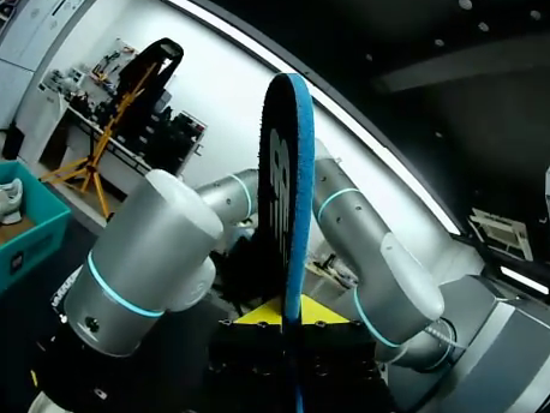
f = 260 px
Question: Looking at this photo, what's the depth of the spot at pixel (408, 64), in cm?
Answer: 195.3

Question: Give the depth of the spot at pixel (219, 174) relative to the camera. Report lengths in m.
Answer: 3.046

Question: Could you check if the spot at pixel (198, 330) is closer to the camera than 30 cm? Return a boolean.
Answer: false

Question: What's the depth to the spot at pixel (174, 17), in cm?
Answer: 253.1

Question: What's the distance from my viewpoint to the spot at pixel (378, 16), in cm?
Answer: 191.1

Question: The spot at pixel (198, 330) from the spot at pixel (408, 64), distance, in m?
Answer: 2.674

